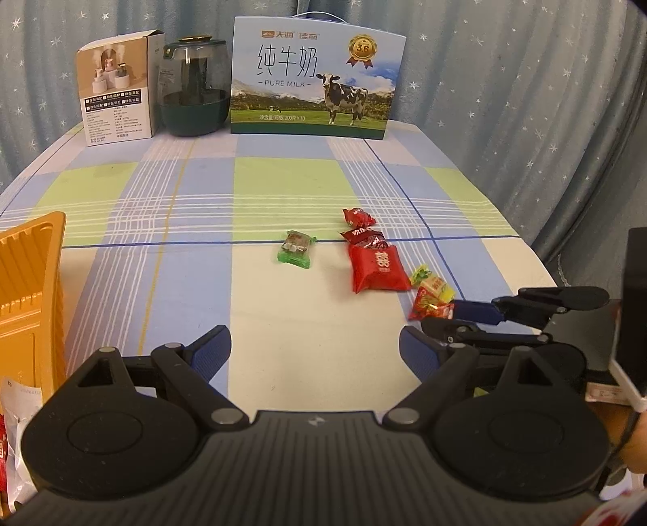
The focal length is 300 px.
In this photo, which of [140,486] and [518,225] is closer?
[140,486]

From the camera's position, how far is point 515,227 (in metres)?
0.99

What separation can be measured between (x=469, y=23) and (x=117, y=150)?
32.12 inches

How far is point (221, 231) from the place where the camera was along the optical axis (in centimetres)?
29.5

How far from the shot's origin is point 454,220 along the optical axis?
1.207ft

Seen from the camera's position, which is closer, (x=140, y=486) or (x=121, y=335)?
(x=140, y=486)

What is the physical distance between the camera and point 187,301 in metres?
0.23

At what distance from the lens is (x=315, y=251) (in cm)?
29.4

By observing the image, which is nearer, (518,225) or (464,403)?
(464,403)

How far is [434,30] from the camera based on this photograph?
0.52 metres

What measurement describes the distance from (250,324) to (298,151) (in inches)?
11.78

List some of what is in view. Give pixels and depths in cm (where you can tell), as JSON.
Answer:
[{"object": "milk carton box", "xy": [316, 77], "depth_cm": 42.2}, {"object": "white box", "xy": [117, 105], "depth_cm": 37.4}, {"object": "orange tray", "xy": [28, 291]}, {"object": "starred blue curtain", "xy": [506, 81], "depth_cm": 65.7}, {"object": "dark green jar", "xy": [194, 101], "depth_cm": 40.7}]

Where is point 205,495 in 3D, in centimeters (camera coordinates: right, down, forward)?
(-1.9, 4.1, 3.7)

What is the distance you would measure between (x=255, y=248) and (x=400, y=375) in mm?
173

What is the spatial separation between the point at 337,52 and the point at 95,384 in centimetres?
49.6

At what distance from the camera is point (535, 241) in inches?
43.04

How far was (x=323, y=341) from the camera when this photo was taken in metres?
0.23

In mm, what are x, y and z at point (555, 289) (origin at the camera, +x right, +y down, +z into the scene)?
(195, 27, 187)
